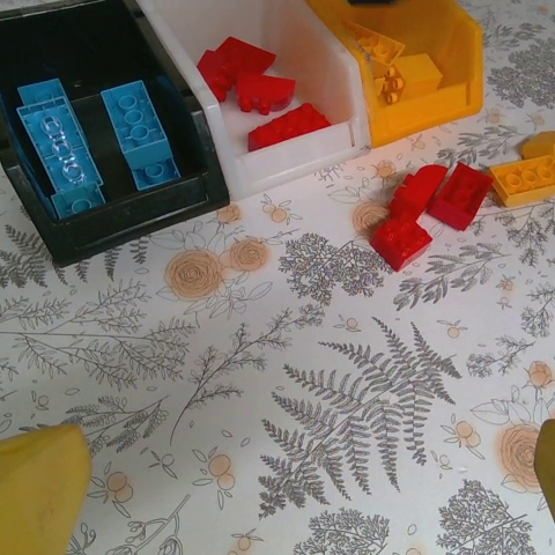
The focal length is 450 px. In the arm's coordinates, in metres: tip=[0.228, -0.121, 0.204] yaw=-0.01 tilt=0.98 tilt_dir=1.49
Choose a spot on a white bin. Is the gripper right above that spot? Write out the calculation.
White bin: at (190, 28)
Going straight down, the gripper lands at: (273, 504)
Error right in the picture ~ -0.085 m
Error up in the picture ~ 0.358 m
Picture right, in the arm's axes = (cos(yaw), sin(yaw)) = (cos(-0.01), sin(-0.01)) = (1.000, -0.010)
Picture up, in the arm's axes = (-sin(yaw), cos(yaw)) = (0.010, 1.000)
Move = error right * picture right + error up * picture up = -0.085 * (1.000, -0.010) + 0.358 * (0.010, 1.000) = (-0.081, 0.359) m
Target = tip + move = (0.228, -0.121) + (-0.081, 0.359) = (0.147, 0.238) m
Length of the move = sqrt((-0.081)**2 + 0.359**2) = 0.368 m
Lined up (within 0.02 m)? 0.368 >= 0.02, so no
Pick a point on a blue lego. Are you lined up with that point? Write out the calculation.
Blue lego: at (49, 120)
Going straight down, the gripper lands at: (273, 504)
Error right in the picture ~ -0.166 m
Error up in the picture ~ 0.234 m
Picture right, in the arm's axes = (cos(yaw), sin(yaw)) = (cos(-0.01), sin(-0.01)) = (1.000, -0.010)
Picture up, in the arm's axes = (-sin(yaw), cos(yaw)) = (0.010, 1.000)
Move = error right * picture right + error up * picture up = -0.166 * (1.000, -0.010) + 0.234 * (0.010, 1.000) = (-0.164, 0.236) m
Target = tip + move = (0.228, -0.121) + (-0.164, 0.236) = (0.064, 0.115) m
Length of the move = sqrt((-0.164)**2 + 0.236**2) = 0.287 m
Lined up (within 0.02 m)? 0.287 >= 0.02, so no
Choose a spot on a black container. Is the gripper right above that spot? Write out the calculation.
Black container: at (95, 45)
Going straight down, the gripper lands at: (273, 504)
Error right in the picture ~ -0.152 m
Error up in the picture ~ 0.318 m
Picture right, in the arm's axes = (cos(yaw), sin(yaw)) = (cos(-0.01), sin(-0.01)) = (1.000, -0.010)
Picture up, in the arm's axes = (-sin(yaw), cos(yaw)) = (0.010, 1.000)
Move = error right * picture right + error up * picture up = -0.152 * (1.000, -0.010) + 0.318 * (0.010, 1.000) = (-0.149, 0.320) m
Target = tip + move = (0.228, -0.121) + (-0.149, 0.320) = (0.079, 0.199) m
Length of the move = sqrt((-0.149)**2 + 0.320**2) = 0.353 m
Lined up (within 0.02 m)? 0.353 >= 0.02, so no
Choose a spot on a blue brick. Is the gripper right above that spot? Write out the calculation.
Blue brick: at (143, 143)
Going straight down, the gripper lands at: (273, 504)
Error right in the picture ~ -0.099 m
Error up in the picture ~ 0.221 m
Picture right, in the arm's axes = (cos(yaw), sin(yaw)) = (cos(-0.01), sin(-0.01)) = (1.000, -0.010)
Picture up, in the arm's axes = (-sin(yaw), cos(yaw)) = (0.010, 1.000)
Move = error right * picture right + error up * picture up = -0.099 * (1.000, -0.010) + 0.221 * (0.010, 1.000) = (-0.097, 0.222) m
Target = tip + move = (0.228, -0.121) + (-0.097, 0.222) = (0.131, 0.101) m
Length of the move = sqrt((-0.097)**2 + 0.222**2) = 0.242 m
Lined up (within 0.02 m)? 0.242 >= 0.02, so no
